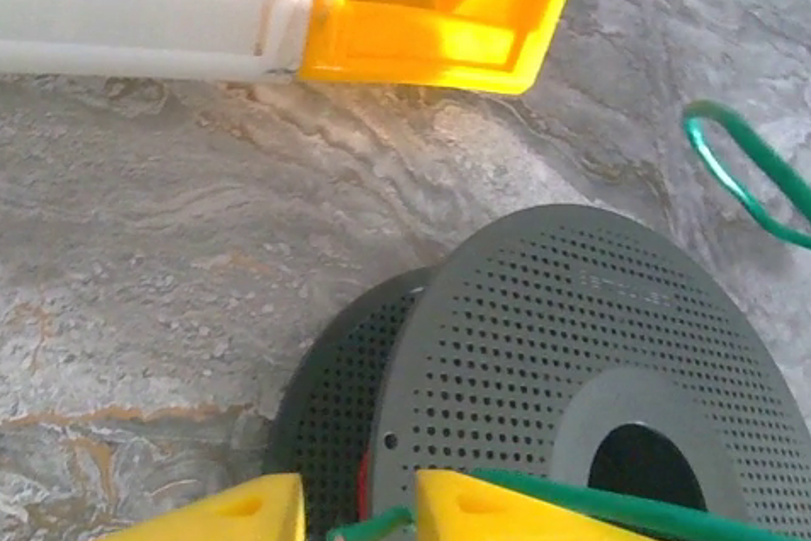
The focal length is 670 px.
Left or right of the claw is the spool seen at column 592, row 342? Right
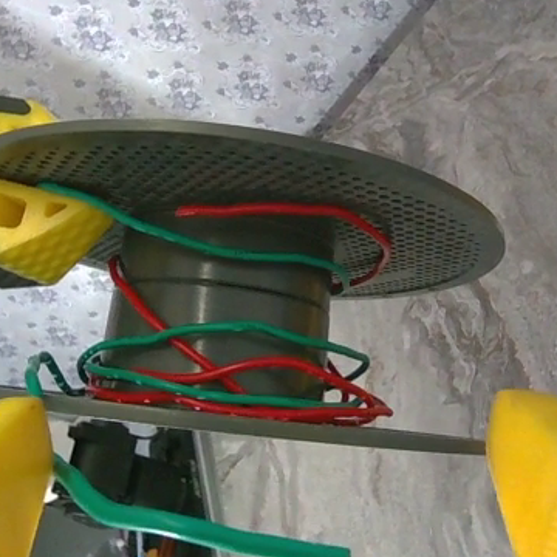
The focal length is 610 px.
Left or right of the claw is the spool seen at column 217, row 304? Left
